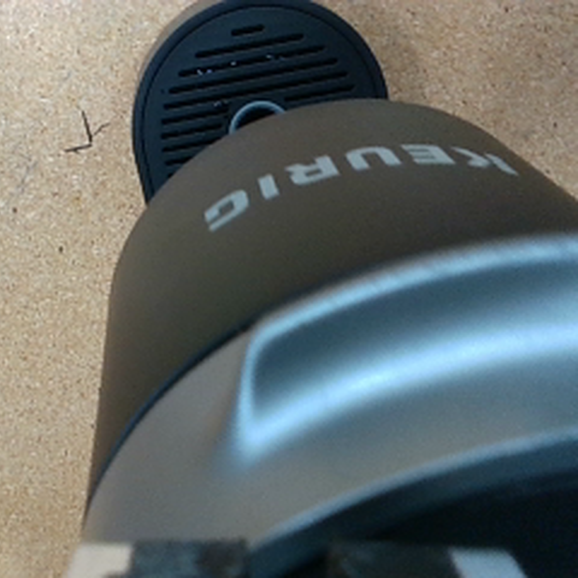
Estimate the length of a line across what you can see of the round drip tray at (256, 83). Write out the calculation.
True size ≈ 10.3 cm
Opposite edges: (132, 120), (349, 26)
Apparent size = √((349 - 132)² + (120 - 26)²) = 236 px
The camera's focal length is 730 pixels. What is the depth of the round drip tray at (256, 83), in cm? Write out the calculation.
Depth = focal length · true size / apparent size = 730 · 10.3 / 236 = 31.9 cm
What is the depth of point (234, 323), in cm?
10.8
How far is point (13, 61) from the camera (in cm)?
34.7
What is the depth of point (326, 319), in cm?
10.4
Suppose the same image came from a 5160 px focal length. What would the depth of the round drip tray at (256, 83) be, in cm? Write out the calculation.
Depth = focal length · true size / apparent size = 5160 · 10.3 / 236 = 225.2 cm
